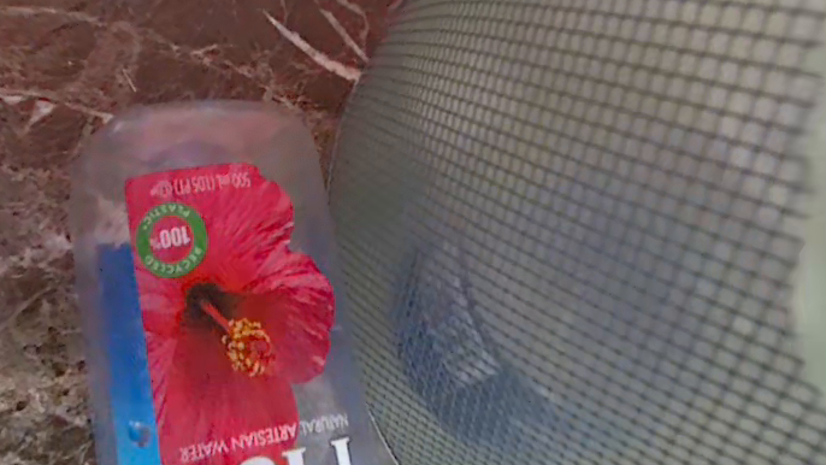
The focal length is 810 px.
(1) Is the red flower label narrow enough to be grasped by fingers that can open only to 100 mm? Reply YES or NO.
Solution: YES
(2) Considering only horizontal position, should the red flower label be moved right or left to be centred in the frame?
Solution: right
